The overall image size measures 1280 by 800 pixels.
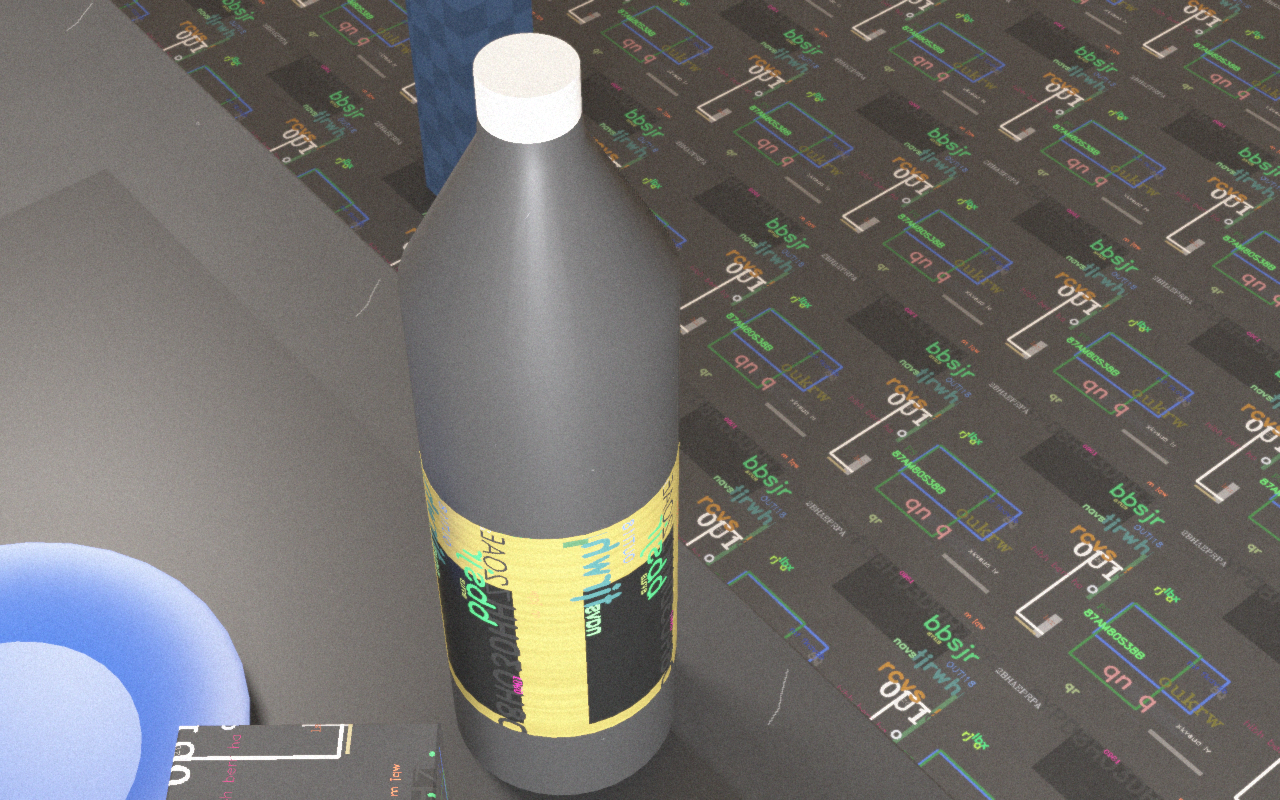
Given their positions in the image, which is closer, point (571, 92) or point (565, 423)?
point (571, 92)

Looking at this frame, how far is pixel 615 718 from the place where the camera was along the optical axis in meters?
0.700

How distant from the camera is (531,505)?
0.604m

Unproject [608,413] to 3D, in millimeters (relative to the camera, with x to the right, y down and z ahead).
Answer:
(-10, 4, 581)

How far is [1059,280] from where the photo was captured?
7.156 feet

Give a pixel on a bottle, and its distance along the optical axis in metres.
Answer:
(548, 433), 0.579 metres

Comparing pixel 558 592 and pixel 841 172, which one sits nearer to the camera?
pixel 558 592

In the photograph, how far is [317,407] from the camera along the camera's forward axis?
0.869 metres

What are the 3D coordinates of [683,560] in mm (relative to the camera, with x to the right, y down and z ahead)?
(18, 68, 808)

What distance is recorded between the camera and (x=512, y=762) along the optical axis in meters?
0.720

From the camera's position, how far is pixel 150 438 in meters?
0.857

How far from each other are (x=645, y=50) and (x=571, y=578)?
1.926 meters

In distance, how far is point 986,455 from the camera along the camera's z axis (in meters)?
1.998

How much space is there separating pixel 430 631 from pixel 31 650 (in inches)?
6.35

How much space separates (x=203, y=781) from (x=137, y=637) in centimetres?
28.3

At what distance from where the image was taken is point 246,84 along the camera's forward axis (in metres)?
2.443

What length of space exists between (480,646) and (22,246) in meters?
0.405

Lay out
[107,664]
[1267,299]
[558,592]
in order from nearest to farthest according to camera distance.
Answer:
[558,592] → [107,664] → [1267,299]
